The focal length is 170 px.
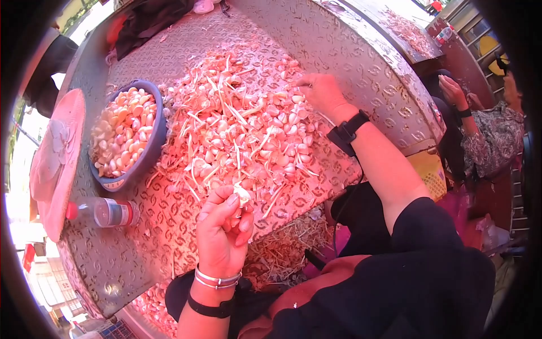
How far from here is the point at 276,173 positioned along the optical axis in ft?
1.19

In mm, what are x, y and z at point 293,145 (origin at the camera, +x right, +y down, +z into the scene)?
(52, -69, 385)

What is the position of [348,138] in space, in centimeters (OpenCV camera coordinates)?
(13.9, -6.6, 27.9)

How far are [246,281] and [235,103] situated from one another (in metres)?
0.39

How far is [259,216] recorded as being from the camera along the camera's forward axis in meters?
0.37

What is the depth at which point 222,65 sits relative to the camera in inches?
16.37

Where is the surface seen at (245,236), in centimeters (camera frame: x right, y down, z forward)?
(-3.2, 7.8, 21.6)

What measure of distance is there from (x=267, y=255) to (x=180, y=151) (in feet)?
1.69

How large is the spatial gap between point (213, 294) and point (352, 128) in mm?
332

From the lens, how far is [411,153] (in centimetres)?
25.5

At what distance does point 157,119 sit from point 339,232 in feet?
2.51

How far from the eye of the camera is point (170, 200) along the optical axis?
0.37m

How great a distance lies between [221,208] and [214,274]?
8.6 cm

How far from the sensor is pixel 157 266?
0.34 meters

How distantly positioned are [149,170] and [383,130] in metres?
0.56

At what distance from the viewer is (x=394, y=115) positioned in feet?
0.83

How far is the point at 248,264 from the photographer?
68.2 centimetres

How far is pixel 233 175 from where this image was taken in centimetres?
36.4
